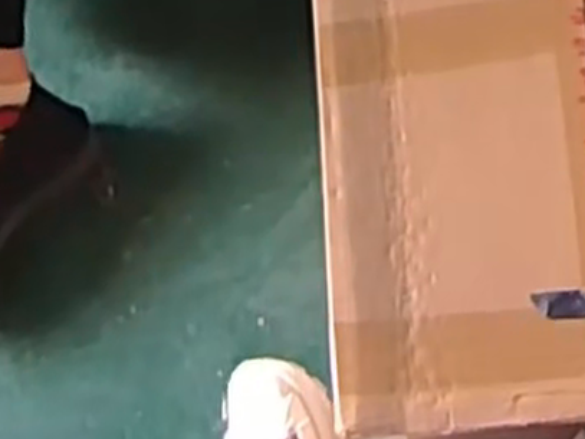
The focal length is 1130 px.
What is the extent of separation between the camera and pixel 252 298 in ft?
3.54

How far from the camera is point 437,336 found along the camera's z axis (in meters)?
0.68

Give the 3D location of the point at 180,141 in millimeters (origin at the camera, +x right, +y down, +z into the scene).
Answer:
(-108, -75, 1132)

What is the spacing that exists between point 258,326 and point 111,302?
0.14 metres

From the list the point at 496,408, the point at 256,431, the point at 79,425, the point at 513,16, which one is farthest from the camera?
the point at 79,425

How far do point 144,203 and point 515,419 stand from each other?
547 mm

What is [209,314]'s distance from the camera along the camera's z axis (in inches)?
42.58

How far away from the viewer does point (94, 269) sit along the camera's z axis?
1.09m

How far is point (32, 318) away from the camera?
107.7 cm

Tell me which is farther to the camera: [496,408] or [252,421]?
[252,421]

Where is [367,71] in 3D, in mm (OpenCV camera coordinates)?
(50, -97, 747)

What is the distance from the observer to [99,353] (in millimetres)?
1071

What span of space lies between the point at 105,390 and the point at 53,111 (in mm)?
266

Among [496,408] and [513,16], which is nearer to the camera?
[496,408]

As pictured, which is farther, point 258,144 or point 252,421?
point 258,144

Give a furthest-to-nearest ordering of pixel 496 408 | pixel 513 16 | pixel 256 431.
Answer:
1. pixel 256 431
2. pixel 513 16
3. pixel 496 408

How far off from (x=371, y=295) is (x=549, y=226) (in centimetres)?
12.1

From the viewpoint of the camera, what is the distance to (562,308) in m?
0.68

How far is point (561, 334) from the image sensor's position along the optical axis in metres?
0.68

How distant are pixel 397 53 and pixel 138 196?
0.43 meters

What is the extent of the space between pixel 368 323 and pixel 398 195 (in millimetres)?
87

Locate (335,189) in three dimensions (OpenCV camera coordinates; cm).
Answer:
(2.8, -1.9, 72.1)

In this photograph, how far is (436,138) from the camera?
73.0 cm
